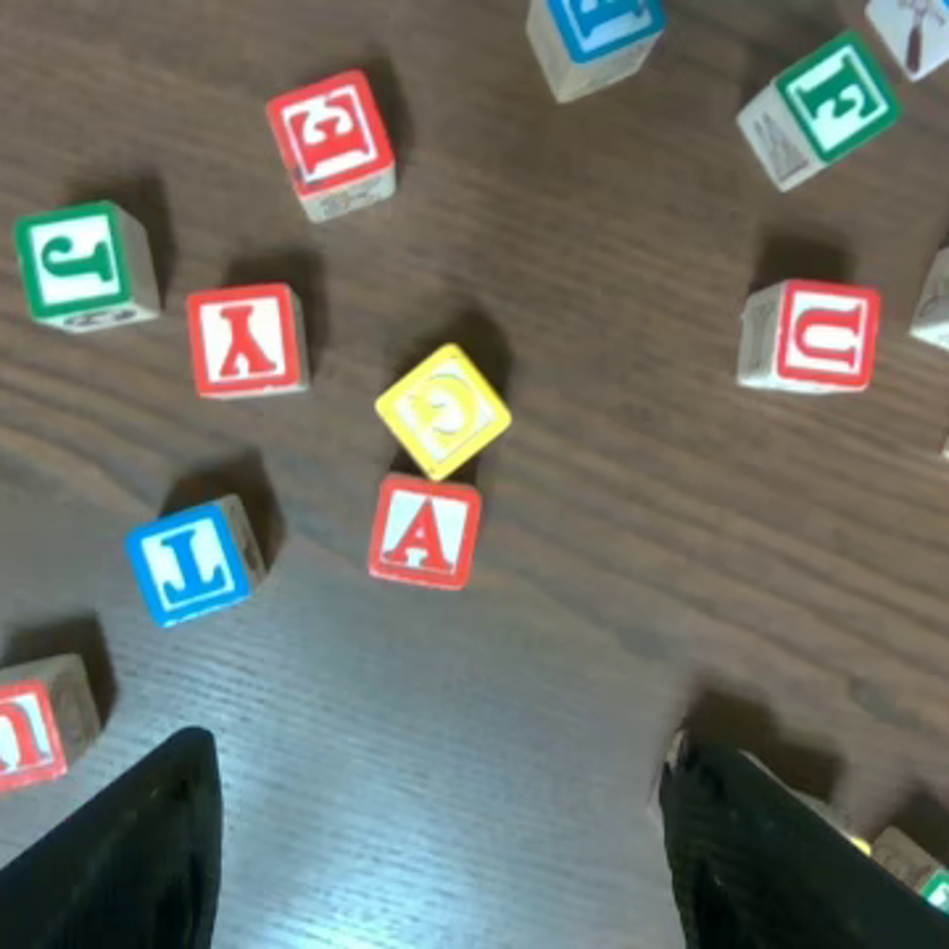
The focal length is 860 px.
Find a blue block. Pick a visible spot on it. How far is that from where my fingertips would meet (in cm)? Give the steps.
Where the fingertips would meet: pixel (429, 778), depth ≈ 9.5 cm
Blue block: pixel (183, 549), depth ≈ 25.2 cm
Forward = object depth - fingertip depth = 25.2 - 9.5 = 15.7 cm
Right of the fingertips ≈ -7.4 cm
Down from the fingertips ≈ -1.2 cm
Distance = √(forward² + right² + down²) = √(15.7² + (-7.4)² + (-1.2)²) = 17.4 cm
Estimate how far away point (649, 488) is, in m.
0.29
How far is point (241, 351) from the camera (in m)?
0.25
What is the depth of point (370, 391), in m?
0.28
